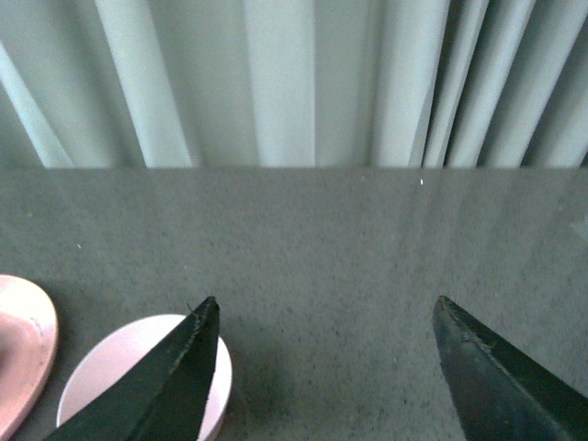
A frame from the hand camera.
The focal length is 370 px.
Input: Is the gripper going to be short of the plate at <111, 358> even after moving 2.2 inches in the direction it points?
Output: yes
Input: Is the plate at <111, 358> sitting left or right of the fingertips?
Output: left
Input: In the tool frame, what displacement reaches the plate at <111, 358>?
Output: 6.1 inches left; 6.7 inches down; 4.8 inches forward
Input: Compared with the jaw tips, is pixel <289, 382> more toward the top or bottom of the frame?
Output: bottom
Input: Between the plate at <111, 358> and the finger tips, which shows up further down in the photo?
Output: the plate at <111, 358>
